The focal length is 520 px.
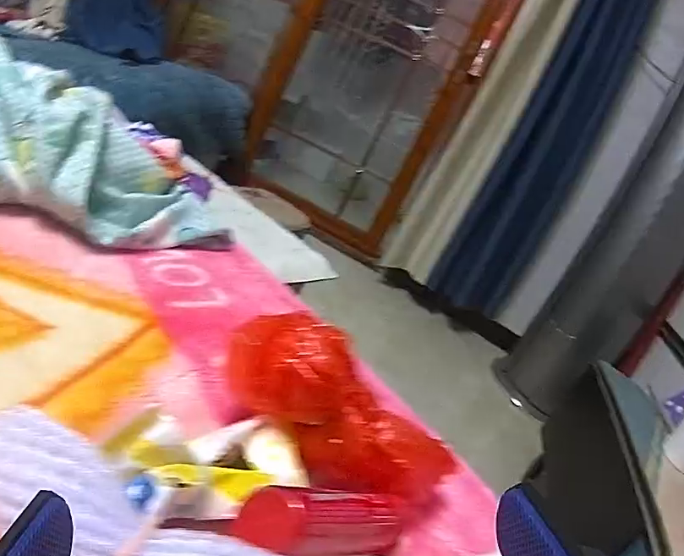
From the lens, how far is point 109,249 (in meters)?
0.374

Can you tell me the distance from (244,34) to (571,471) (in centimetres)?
235.3

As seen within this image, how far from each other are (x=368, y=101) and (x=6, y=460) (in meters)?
2.452

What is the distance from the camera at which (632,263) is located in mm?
1664

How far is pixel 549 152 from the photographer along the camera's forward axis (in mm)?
1888

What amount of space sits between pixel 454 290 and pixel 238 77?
57.87 inches

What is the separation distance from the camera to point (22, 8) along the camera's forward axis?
1.983 meters

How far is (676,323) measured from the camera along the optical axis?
169.3 cm

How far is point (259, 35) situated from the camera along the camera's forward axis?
2.388 m

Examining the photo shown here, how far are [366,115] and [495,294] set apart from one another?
1.020 m

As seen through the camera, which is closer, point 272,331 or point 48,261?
point 272,331

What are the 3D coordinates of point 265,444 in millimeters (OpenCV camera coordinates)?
(-37, 81, 243)

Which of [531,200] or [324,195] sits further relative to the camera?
[324,195]

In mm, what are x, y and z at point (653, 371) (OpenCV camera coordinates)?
(1182, 298, 1689)

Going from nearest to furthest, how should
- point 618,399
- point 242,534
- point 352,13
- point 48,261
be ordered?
point 242,534
point 48,261
point 618,399
point 352,13

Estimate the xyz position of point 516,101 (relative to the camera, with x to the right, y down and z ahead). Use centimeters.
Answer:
(68.5, -69.7, 188.0)

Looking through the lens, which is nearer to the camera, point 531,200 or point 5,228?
point 5,228

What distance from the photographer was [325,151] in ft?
8.279

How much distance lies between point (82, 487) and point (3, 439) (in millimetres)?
35

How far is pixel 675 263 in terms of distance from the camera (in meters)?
1.680

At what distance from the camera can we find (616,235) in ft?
5.579

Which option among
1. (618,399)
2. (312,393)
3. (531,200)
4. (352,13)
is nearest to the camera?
(312,393)

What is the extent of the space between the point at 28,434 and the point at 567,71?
6.937ft
